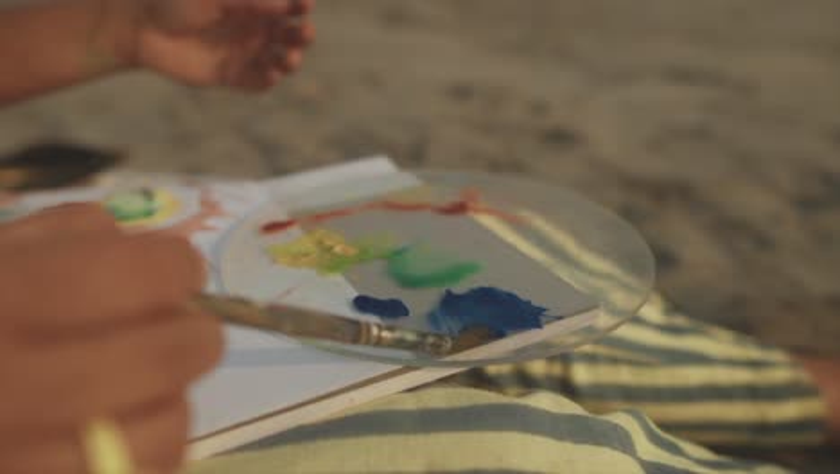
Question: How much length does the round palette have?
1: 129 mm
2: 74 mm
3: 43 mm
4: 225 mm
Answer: 4

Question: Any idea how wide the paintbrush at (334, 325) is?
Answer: 11 mm

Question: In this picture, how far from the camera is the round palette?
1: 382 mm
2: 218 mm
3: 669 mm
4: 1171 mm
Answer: 3

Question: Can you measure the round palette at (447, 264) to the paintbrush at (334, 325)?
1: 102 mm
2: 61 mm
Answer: 1

